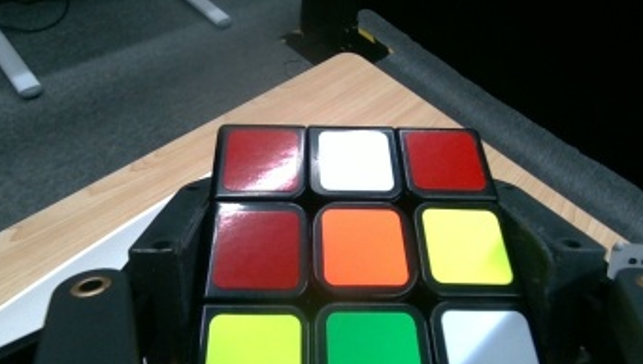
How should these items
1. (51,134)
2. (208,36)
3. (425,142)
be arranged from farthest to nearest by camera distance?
(208,36), (51,134), (425,142)

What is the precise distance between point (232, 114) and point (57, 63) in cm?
131.4

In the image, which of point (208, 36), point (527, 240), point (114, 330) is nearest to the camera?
point (114, 330)

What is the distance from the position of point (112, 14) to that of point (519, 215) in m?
1.958

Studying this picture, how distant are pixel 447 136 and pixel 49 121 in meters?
1.479

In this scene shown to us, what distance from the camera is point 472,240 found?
82mm

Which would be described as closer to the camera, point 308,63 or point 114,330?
point 114,330

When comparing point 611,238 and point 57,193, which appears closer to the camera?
point 611,238

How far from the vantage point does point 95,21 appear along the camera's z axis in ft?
5.304

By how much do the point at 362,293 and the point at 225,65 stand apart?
160.7 centimetres

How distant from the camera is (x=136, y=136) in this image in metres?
1.277

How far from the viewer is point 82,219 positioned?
379 mm

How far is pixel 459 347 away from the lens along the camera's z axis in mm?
69

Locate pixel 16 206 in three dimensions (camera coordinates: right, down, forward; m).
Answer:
(-0.825, 0.066, 1.064)

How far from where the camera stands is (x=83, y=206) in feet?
1.272

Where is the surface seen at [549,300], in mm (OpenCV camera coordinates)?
(39, 20, 72)

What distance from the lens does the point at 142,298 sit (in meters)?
0.069

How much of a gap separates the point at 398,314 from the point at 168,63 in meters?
1.632

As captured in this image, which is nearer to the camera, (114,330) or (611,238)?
(114,330)

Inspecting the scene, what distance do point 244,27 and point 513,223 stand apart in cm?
182.4

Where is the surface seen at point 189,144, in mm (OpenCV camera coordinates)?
(-149, -43, 455)

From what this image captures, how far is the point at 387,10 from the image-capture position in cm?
184.0

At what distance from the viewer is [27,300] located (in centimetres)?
19.6
